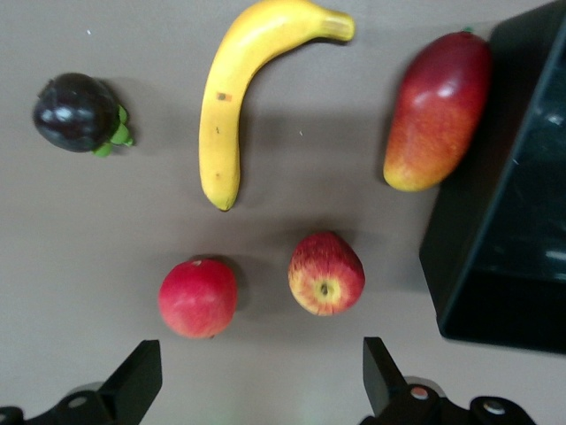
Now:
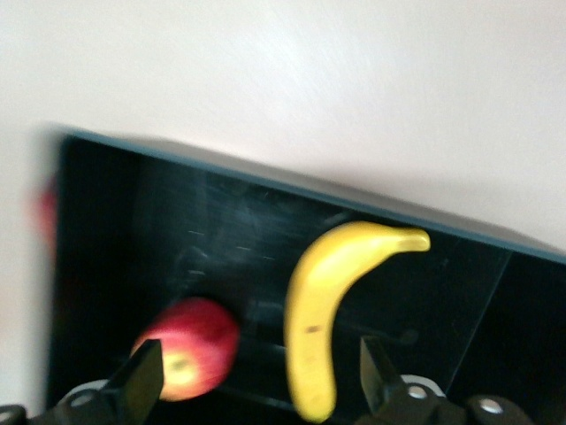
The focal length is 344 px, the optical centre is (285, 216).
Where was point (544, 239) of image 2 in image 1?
out of view
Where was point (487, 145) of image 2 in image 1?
out of view
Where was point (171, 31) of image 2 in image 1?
out of view
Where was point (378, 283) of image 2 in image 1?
out of view
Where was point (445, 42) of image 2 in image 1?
out of view
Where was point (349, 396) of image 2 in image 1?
out of view
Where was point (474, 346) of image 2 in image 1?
out of view
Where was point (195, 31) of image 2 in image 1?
out of view
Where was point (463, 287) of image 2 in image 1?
out of view
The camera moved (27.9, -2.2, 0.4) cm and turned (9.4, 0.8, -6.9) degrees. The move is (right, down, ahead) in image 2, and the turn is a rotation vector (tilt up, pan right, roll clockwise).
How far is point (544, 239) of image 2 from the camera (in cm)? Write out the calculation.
In image 1: out of view, so can't triangulate
Estimated depth ≈ 26.6 cm
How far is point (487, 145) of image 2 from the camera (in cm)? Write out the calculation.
In image 1: out of view, so can't triangulate
Estimated depth ≈ 25.1 cm
